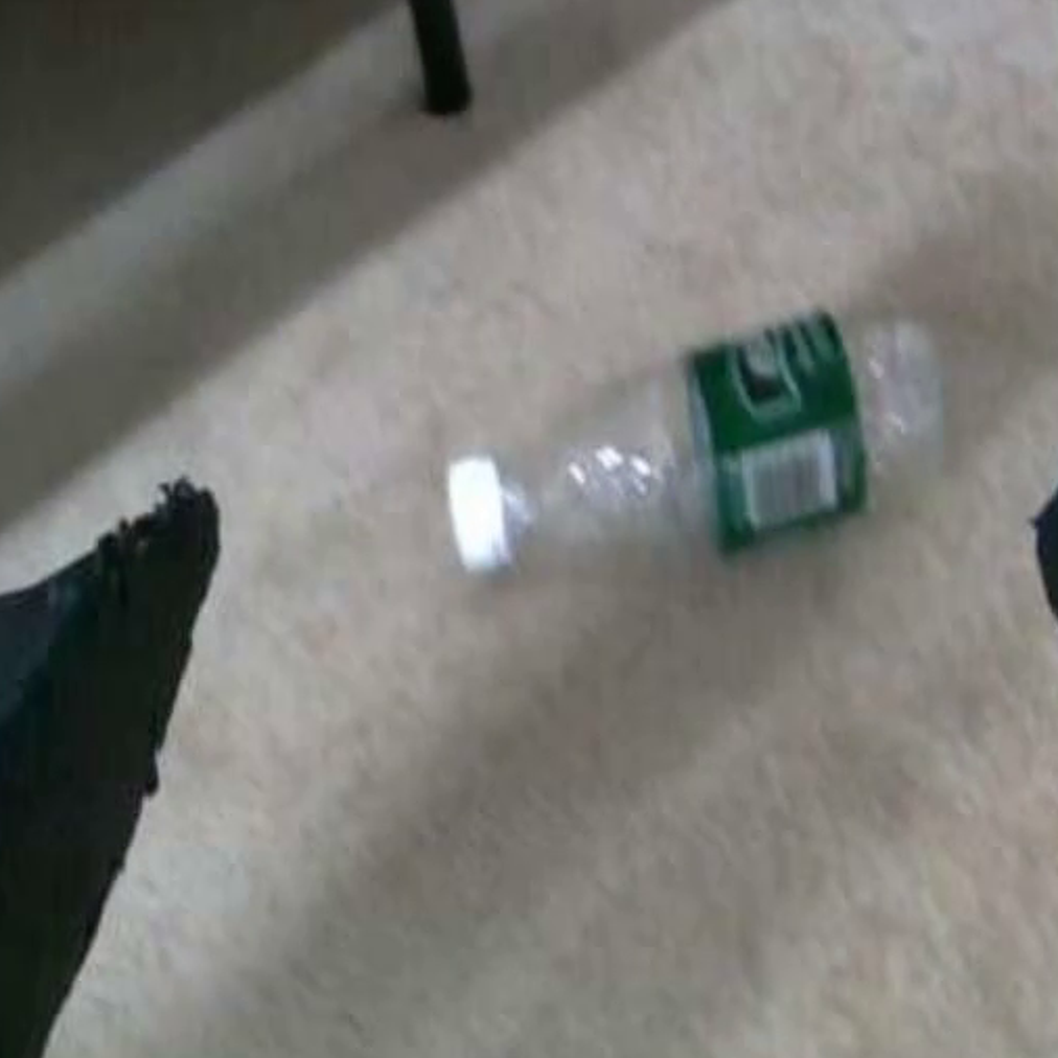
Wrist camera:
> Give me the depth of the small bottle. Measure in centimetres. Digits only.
35.7
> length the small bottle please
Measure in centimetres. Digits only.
18.1
